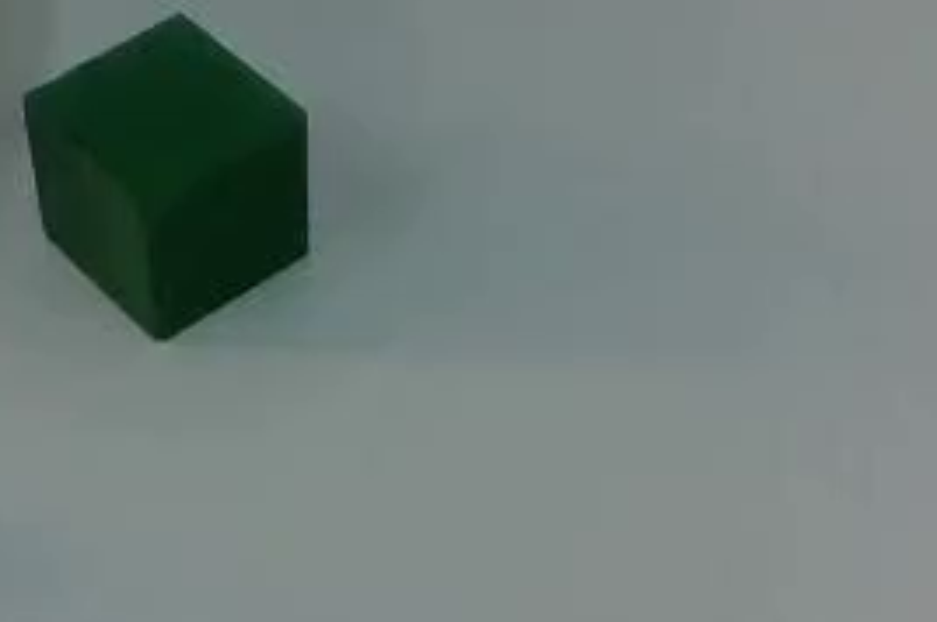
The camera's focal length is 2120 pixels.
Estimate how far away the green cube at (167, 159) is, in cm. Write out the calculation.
Physical size ≈ 6.5 cm
Opposite edges: (105, 56), (244, 287)
Size in the image = √((244 - 105)² + (287 - 56)²) = 270 px
Depth = focal length × physical size / size in the image = 2120 × 6.5 / 270 = 51.0 cm
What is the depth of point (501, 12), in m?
0.595
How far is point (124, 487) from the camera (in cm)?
49.4
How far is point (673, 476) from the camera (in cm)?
48.7
